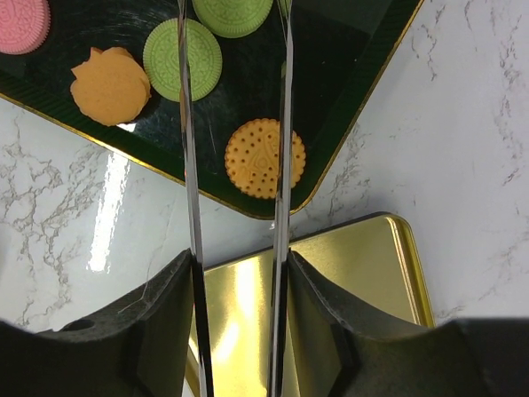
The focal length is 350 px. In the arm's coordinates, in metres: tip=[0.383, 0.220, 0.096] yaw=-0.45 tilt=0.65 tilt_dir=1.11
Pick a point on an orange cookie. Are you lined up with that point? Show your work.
Orange cookie: at (109, 89)
Where the gripper would land if lowered vertically: (238, 216)
Error right in the image ≈ -0.070 m
Error up in the image ≈ 0.077 m
Image right, in the arm's axes = (cos(yaw), sin(yaw)) = (cos(-0.45), sin(-0.45)) = (0.900, -0.435)
Image up, in the arm's axes = (-sin(yaw), cos(yaw)) = (0.435, 0.900)
Move = error right * image right + error up * image up = -0.070 * (0.900, -0.435) + 0.077 * (0.435, 0.900) = (-0.030, 0.100) m
Target = tip + move = (0.383, 0.220) + (-0.030, 0.100) = (0.353, 0.320) m
Distance to move = sqrt((-0.030)^2 + 0.100^2) = 0.104 m
Lined up (within 0.02 m)? 0.104 >= 0.02, so no
